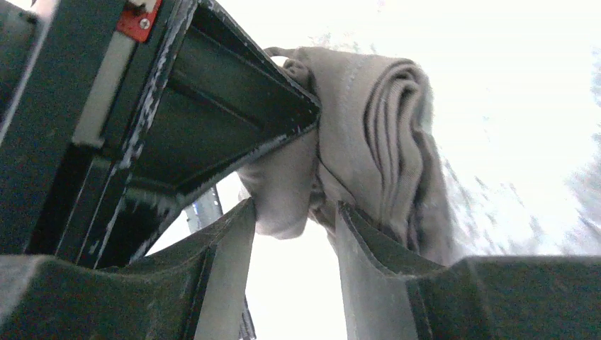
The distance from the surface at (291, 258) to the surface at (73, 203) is 17.9 cm.
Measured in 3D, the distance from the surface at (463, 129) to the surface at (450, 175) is 1.8 cm.
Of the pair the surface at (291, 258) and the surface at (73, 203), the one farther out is the surface at (291, 258).
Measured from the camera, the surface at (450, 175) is 11.5 cm away.
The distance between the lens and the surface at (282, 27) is 15.7 cm.
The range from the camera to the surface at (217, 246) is 8.8 cm.
